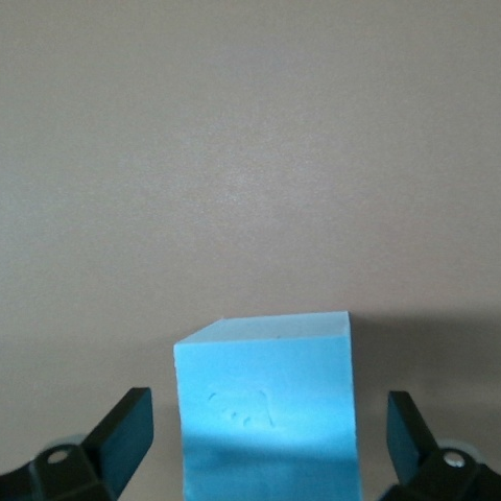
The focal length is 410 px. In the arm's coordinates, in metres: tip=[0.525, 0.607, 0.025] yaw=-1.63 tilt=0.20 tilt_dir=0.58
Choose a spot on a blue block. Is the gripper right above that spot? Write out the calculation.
Blue block: pixel (268, 412)
Going straight down, the gripper lands at: (273, 399)
Gap right in the picture ~ 0.003 m
Gap up in the picture ~ 0.003 m
Picture right, in the arm's axes = (cos(yaw), sin(yaw)) = (cos(-1.63), sin(-1.63)) = (-0.059, -0.998)
Picture up, in the arm's axes = (-sin(yaw), cos(yaw)) = (0.998, -0.059)
Move = gap right * picture right + gap up * picture up = 0.003 * (-0.059, -0.998) + 0.003 * (0.998, -0.059) = (0.003, -0.003) m
New position = tip + move = (0.525, 0.607) + (0.003, -0.003) = (0.528, 0.604) m
Length of the move = sqrt(0.003**2 + (-0.003)**2) = 0.004 m
Lined up (within 0.02 m)? 0.004 < 0.02, so yes
